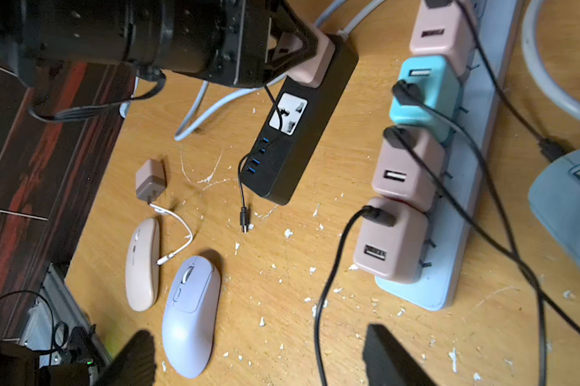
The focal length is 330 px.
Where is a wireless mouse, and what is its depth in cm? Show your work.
Position in the image: (194, 291)
Opposite edges: (164, 313), (215, 319)
Size in the image = √((215 − 164)² + (319 − 313)²) = 51 px
Real size ≈ 5.3 cm
Depth = focal length × real size ÷ size in the image = 330 × 5.3 ÷ 51 = 34.3 cm
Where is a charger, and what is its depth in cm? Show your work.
Position in the image: (388, 252)
Opposite edges: (360, 231), (422, 248)
Size in the image = √((422 − 360)² + (248 − 231)²) = 64 px
Real size ≈ 3.8 cm
Depth = focal length × real size ÷ size in the image = 330 × 3.8 ÷ 64 = 19.6 cm
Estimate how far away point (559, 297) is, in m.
0.18
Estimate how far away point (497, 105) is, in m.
0.23
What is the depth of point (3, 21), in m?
0.15
